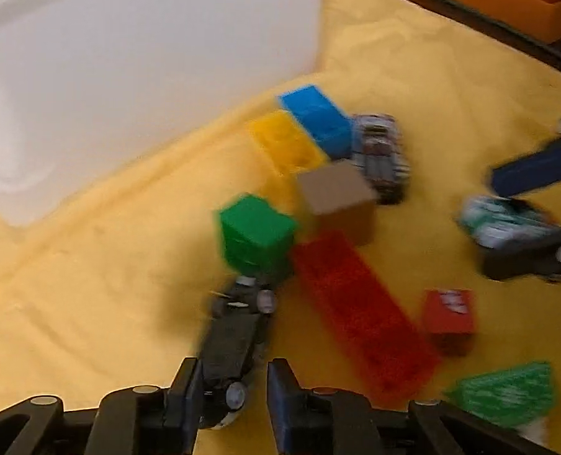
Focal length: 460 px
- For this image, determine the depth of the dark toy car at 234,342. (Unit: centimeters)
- ~15.0 centimetres
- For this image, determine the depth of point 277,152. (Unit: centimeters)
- ~23.0 centimetres
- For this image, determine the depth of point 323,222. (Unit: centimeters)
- ~19.6 centimetres
